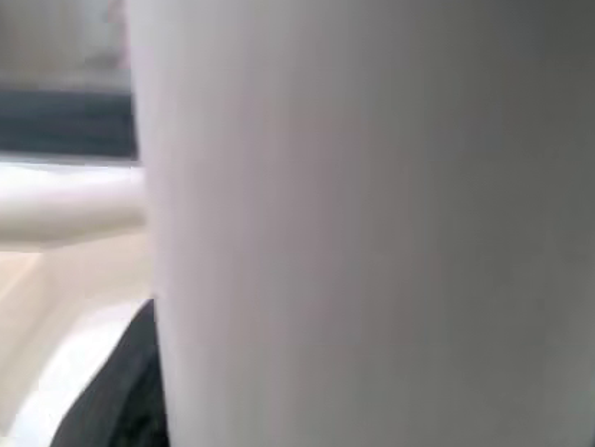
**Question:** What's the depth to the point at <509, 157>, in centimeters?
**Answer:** 4.9 cm

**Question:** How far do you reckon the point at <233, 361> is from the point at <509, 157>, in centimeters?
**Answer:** 3.2 cm

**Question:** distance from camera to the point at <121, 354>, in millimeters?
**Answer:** 72 mm

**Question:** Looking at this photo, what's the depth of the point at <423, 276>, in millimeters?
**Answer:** 52 mm

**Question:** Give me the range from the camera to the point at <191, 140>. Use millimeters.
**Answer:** 54 mm

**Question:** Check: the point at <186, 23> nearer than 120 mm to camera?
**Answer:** Yes

